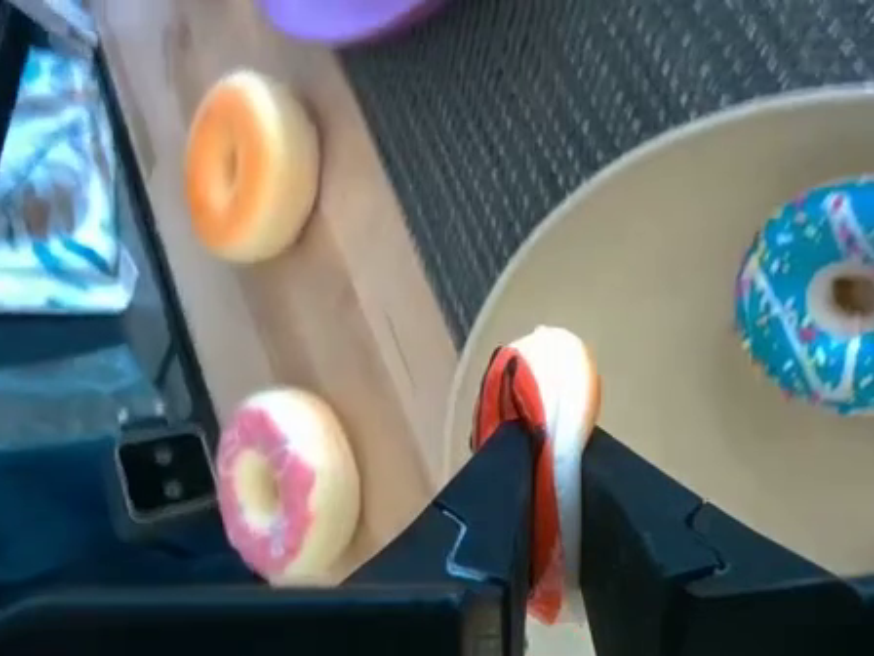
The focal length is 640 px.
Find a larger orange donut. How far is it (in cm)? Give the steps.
Pixel: (250, 164)
Opposite edges: (251, 71), (251, 264)
Size in pixels = 264 - 71 = 193 px
Physical size ≈ 8.0 cm
Depth = focal length × physical size / size in pixels = 640 × 8.0 / 193 = 26.5 cm
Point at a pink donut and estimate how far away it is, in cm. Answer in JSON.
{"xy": [287, 485], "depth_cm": 25.3}
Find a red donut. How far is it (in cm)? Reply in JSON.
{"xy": [539, 422], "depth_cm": 9.7}
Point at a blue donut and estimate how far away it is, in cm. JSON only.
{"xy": [865, 293], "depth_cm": 12.3}
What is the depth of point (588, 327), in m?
0.177
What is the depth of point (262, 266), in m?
0.309
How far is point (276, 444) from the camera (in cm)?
26.0
